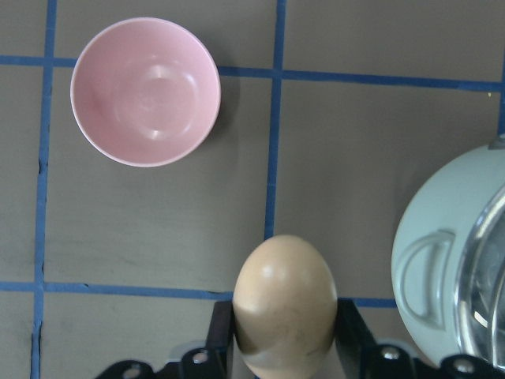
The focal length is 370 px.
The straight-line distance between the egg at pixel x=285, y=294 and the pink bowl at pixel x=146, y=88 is 302 millimetres.
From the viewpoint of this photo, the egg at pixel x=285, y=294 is 135 millimetres away.
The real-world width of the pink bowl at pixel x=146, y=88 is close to 135 millimetres.
